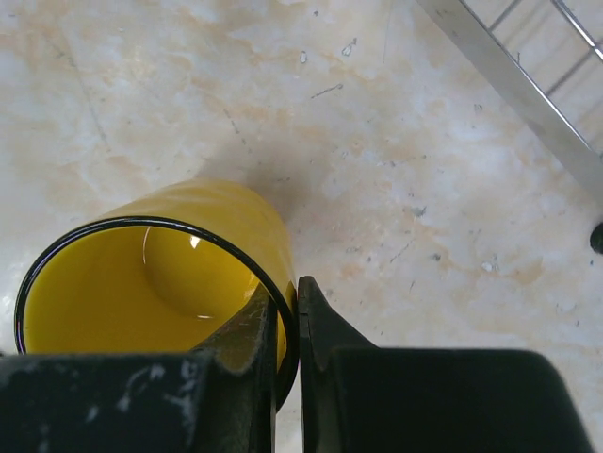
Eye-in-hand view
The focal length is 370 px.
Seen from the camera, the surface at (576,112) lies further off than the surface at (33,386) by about 6.7in.
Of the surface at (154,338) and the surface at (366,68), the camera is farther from the surface at (366,68).
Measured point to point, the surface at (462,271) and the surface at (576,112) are 4.3in apart.
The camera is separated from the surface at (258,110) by 8.3in.
